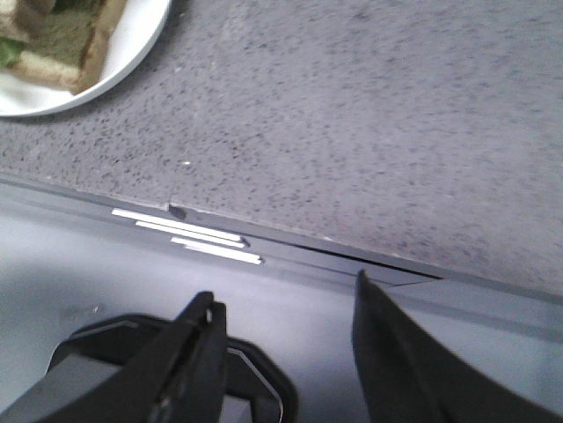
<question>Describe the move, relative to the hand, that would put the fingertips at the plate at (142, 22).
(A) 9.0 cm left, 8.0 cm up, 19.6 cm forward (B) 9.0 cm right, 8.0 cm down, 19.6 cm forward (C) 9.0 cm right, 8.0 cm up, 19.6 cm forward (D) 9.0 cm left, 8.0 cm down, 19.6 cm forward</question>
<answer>A</answer>
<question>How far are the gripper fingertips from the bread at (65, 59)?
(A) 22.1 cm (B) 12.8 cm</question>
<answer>A</answer>
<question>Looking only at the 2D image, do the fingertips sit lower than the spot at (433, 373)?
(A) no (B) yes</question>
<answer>A</answer>
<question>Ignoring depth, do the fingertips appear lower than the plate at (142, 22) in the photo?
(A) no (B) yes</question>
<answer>B</answer>
